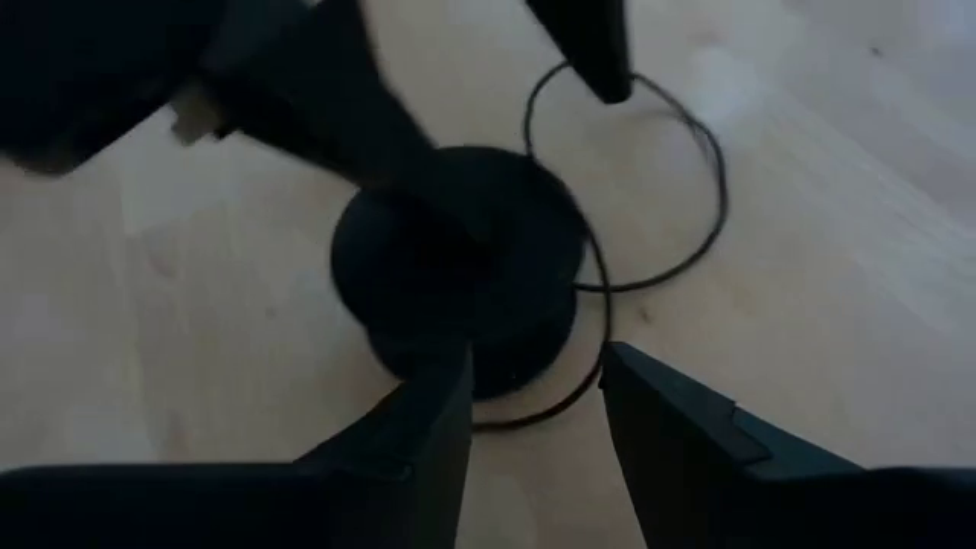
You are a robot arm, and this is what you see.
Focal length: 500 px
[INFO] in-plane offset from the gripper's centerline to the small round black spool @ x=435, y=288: left by 2.5 centimetres / up by 1.0 centimetres
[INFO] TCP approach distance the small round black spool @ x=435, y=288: 1.8 centimetres
